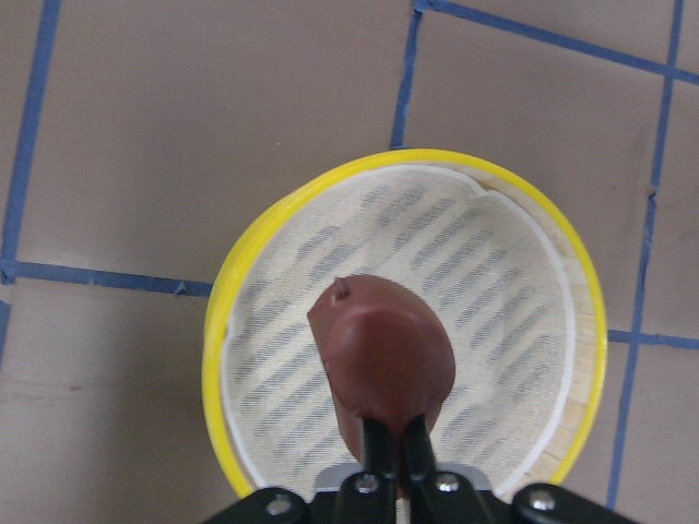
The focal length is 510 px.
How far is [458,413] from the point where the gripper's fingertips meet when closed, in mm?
156

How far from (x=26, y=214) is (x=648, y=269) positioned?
19.11 inches

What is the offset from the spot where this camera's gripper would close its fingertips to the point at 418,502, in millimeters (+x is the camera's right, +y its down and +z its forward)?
(3, -1, -41)

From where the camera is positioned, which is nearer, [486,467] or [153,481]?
[486,467]

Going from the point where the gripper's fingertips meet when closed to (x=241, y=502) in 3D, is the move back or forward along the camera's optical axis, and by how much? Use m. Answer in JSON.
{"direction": "back", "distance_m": 0.052}

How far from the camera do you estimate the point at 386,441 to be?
0.456ft

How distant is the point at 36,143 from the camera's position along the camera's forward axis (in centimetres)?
32.3

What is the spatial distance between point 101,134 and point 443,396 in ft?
0.942

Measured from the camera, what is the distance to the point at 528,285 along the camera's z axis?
12.34 inches

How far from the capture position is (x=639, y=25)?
0.440 m

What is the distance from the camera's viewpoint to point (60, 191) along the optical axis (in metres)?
0.327

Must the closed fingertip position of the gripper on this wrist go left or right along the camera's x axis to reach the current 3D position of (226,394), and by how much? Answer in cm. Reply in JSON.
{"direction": "left", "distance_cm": 8.0}

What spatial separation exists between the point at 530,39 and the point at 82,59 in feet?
1.100

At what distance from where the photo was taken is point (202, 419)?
352 millimetres

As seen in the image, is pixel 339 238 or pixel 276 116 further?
pixel 276 116

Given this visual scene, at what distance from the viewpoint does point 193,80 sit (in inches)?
13.66

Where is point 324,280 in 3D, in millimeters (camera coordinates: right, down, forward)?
(-16, 9, 286)

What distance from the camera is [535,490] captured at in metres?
0.109

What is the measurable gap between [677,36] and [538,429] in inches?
14.97

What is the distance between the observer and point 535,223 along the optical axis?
0.993 feet

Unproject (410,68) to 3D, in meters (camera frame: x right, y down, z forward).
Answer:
(0.044, -0.149, 0.386)

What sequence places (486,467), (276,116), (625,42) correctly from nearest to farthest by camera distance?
1. (486,467)
2. (276,116)
3. (625,42)

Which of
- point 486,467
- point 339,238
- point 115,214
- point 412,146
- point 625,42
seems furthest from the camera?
point 625,42

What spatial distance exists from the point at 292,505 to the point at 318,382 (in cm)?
18.2

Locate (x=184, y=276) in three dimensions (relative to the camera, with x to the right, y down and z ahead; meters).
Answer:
(-0.115, 0.009, 0.347)

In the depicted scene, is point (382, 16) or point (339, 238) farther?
point (382, 16)

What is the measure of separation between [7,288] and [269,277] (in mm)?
179
